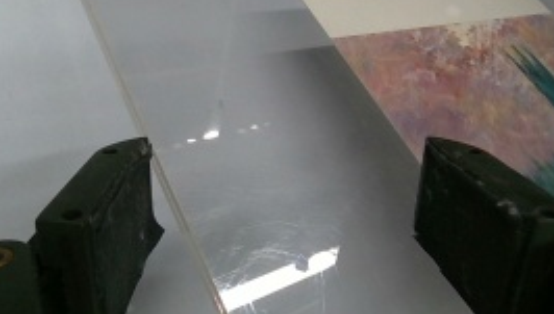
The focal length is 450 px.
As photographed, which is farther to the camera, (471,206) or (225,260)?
(225,260)

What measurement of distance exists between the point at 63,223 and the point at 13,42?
0.294ft

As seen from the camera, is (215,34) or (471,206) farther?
(215,34)

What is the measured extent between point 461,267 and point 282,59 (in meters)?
0.106

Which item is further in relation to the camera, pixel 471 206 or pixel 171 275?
pixel 171 275

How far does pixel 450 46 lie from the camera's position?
0.163m

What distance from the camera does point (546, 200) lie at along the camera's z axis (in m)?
0.078

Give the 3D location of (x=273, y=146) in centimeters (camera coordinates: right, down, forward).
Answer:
(-0.1, -0.3, 15.3)

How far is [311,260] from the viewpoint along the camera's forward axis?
138 mm

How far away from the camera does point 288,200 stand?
147mm

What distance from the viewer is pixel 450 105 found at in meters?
0.143

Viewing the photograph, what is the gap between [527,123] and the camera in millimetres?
152

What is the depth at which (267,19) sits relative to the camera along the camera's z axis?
0.578ft

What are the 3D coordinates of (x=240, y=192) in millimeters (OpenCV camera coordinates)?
(-11, 11, 140)

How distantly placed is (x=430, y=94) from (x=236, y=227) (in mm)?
72

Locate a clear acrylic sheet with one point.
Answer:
(273, 179)

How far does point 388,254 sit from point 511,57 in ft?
0.291

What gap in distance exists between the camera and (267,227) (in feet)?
0.457
